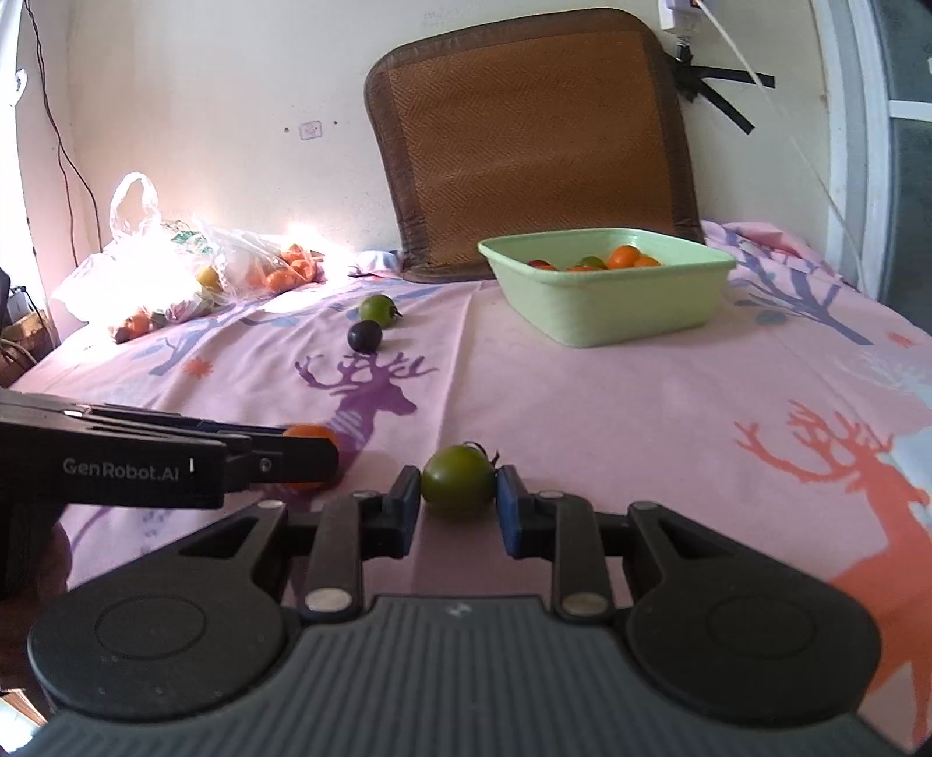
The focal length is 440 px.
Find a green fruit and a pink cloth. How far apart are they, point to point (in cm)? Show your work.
Green fruit: pixel (377, 308), depth ≈ 34.1 cm
Pink cloth: pixel (781, 424), depth ≈ 17.7 cm
Difference in the image plane ≈ 24.3 cm
Depth difference = 34.1 − 17.7 = 16.4 cm
Total distance = √(difference in the image plane² + depth difference²) = √(24.3² + 16.4²) = 29.3 cm
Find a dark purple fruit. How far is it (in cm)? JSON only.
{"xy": [364, 338], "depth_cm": 30.2}
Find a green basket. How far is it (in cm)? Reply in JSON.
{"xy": [593, 308], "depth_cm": 25.3}
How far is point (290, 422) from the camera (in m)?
0.236
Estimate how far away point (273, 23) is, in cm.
42.9
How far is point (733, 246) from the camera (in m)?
0.444
